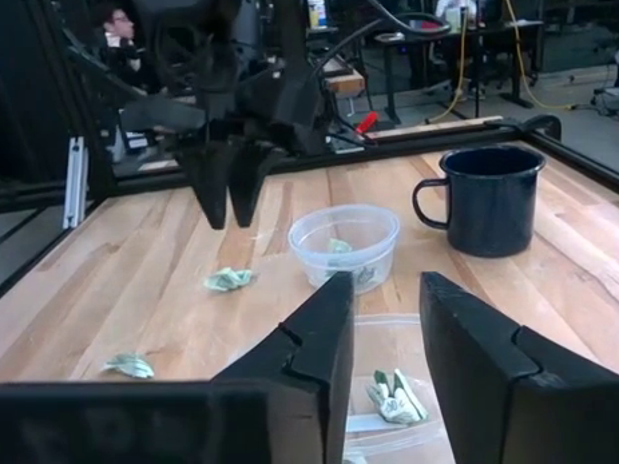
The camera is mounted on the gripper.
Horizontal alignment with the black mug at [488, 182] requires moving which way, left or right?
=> right
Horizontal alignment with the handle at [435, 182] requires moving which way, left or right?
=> right
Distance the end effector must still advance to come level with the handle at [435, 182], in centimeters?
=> around 34.5 cm
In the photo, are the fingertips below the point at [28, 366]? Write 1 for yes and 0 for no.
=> 0
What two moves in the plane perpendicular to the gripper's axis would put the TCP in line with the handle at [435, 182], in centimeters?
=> 7.2 cm right, 6.4 cm down
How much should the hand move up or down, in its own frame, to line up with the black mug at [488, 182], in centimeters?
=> 4.9 cm down
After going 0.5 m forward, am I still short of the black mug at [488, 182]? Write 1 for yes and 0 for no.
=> 0
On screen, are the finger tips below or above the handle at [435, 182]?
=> below
